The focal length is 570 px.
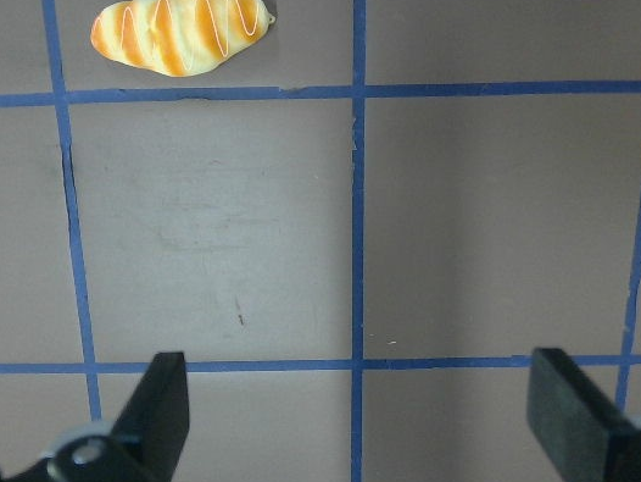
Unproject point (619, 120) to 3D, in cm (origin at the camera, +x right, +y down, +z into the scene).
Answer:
(24.1, -9.7, 45.7)

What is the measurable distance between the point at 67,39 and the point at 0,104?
0.254ft

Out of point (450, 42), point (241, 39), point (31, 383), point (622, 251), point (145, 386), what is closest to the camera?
point (145, 386)

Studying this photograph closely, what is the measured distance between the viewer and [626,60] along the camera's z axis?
444 millimetres

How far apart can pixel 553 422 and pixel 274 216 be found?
1.201 ft

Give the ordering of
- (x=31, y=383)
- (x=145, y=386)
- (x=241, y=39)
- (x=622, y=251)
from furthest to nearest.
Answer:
1. (x=31, y=383)
2. (x=622, y=251)
3. (x=241, y=39)
4. (x=145, y=386)

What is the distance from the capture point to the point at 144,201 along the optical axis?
477mm

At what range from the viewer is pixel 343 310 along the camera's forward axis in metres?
0.503

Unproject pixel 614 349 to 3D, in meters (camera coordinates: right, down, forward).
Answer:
(0.263, 0.097, 0.514)

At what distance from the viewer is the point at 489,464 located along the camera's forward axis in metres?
0.546

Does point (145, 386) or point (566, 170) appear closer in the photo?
point (145, 386)

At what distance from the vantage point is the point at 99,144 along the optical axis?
463mm

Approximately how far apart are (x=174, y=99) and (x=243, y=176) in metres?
0.081

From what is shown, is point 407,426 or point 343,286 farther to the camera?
point 407,426

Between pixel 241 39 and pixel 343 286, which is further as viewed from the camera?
pixel 343 286

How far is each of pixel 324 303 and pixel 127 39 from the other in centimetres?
26.4

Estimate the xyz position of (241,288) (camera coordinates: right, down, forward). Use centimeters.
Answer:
(-6.9, 4.1, 49.8)

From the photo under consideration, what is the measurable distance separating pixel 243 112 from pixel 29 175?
18.6cm

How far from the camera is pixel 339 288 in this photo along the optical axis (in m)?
0.498

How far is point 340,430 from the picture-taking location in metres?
0.536

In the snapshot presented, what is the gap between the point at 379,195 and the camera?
0.475 meters

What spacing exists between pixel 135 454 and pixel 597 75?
1.499 ft

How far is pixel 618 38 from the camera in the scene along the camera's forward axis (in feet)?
1.442
